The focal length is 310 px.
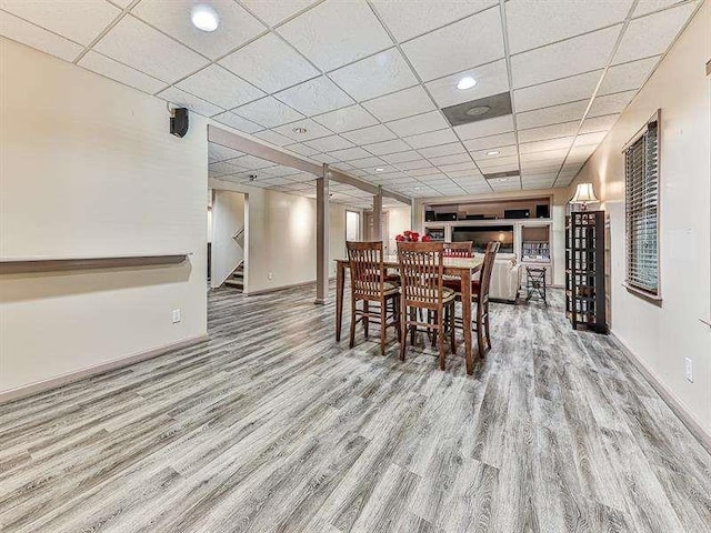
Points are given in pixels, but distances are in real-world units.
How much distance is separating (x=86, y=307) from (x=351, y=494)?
8.42 feet

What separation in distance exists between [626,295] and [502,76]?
7.98 ft

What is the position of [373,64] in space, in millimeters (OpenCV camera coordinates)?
(143, -1572, 2395)

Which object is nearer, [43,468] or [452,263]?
[43,468]

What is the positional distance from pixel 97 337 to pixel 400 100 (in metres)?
3.44

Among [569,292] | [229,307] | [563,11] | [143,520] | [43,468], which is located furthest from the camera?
[229,307]

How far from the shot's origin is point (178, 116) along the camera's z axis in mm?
3039

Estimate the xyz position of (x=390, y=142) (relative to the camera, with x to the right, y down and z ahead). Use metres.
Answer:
(0.48, -1.70, 4.22)

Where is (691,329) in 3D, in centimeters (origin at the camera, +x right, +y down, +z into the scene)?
(204, 38, 186)

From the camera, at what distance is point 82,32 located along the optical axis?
6.69 ft

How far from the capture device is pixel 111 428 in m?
1.83

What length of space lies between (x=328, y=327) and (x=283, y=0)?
3.28 metres

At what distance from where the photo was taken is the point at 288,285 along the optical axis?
24.8 feet

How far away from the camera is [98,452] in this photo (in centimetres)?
161

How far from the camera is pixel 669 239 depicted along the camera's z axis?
2.10m

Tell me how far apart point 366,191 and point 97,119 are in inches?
199

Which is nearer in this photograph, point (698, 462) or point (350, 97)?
point (698, 462)

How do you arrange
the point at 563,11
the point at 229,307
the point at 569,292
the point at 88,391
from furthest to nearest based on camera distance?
the point at 229,307 > the point at 569,292 > the point at 88,391 > the point at 563,11

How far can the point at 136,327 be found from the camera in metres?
2.83

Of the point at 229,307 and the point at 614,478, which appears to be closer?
the point at 614,478

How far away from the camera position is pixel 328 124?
11.8 feet

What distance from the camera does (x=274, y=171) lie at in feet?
17.4

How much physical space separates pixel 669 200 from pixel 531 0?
1.59 meters
